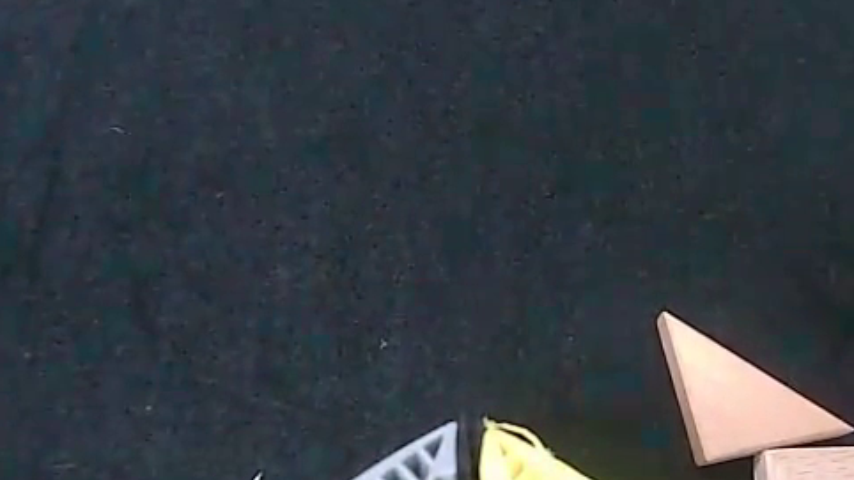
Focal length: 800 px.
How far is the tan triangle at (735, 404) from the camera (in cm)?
17.1
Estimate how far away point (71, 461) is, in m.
0.168
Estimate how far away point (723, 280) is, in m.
0.191
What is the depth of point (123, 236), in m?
0.186
